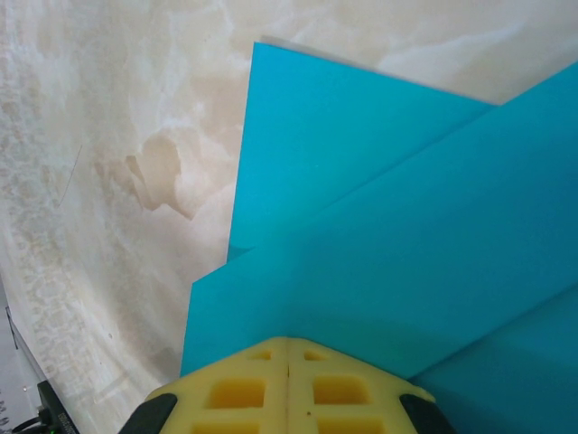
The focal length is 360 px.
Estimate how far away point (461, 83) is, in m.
0.054
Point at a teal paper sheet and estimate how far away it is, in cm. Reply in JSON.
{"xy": [454, 243], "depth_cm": 6.0}
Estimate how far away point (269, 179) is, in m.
0.085
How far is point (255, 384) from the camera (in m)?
0.070
